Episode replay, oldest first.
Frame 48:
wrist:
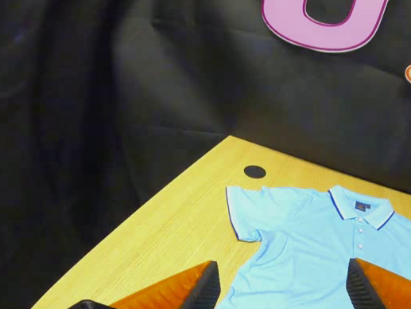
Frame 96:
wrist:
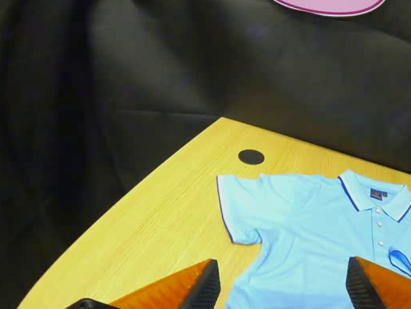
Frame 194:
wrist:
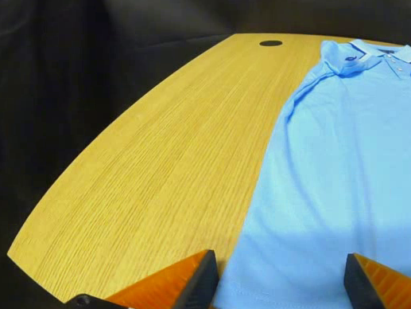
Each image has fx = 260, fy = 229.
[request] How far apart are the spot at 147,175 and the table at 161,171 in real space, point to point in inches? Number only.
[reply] 0.5
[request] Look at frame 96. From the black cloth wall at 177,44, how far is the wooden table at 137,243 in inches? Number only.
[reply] 18.4
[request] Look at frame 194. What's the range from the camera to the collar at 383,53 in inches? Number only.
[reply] 15.5
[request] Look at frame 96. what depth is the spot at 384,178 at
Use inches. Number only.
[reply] 17.4
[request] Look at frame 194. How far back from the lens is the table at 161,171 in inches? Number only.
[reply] 9.1
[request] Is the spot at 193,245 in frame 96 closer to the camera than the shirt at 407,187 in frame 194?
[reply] nope
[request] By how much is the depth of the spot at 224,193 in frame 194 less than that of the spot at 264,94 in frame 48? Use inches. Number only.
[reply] 15.9
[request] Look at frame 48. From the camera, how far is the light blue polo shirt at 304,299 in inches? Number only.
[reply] 11.2
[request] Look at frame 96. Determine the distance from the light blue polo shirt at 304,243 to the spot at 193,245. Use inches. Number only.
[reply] 5.9
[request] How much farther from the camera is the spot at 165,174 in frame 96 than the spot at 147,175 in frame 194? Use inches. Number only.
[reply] 8.0
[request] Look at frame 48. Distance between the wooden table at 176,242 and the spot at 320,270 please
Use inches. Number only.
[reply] 9.2
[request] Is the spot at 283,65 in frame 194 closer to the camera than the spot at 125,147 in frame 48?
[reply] yep
